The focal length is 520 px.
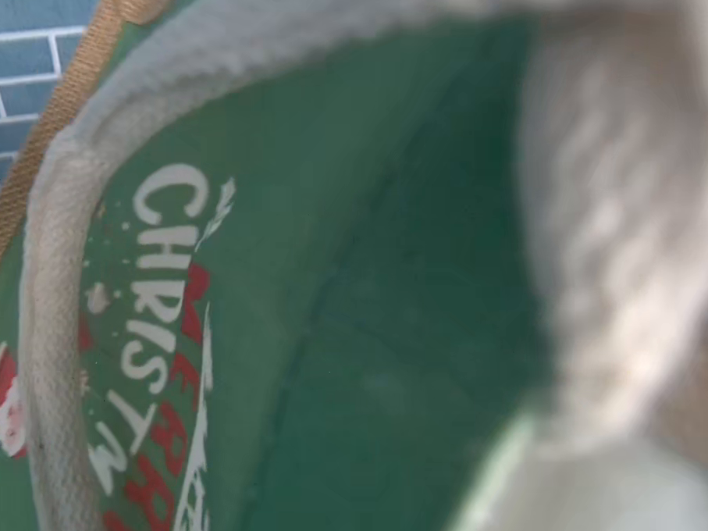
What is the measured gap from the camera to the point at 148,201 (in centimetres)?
11.1

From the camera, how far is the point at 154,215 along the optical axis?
0.109 meters

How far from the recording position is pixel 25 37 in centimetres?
39.7

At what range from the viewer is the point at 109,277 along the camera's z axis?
0.383ft
